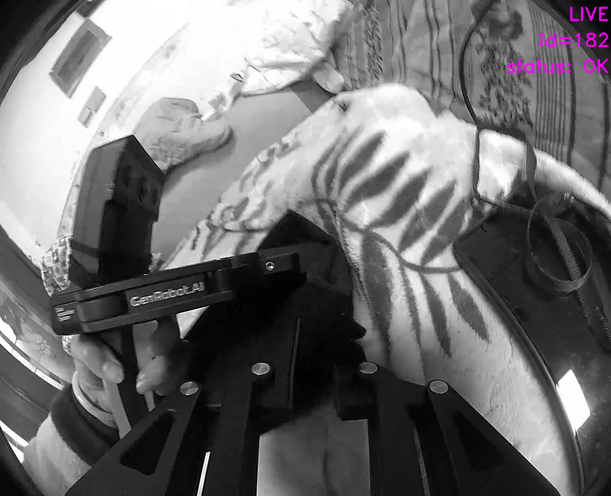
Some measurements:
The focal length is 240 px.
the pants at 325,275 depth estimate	12.6 cm
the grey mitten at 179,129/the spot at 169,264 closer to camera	The grey mitten at 179,129
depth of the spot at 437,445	4.5 cm
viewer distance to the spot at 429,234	11.0 cm
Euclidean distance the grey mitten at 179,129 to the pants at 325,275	55.8 cm
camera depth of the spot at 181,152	46.6 cm
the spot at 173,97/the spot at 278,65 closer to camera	The spot at 278,65
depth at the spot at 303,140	39.5 cm
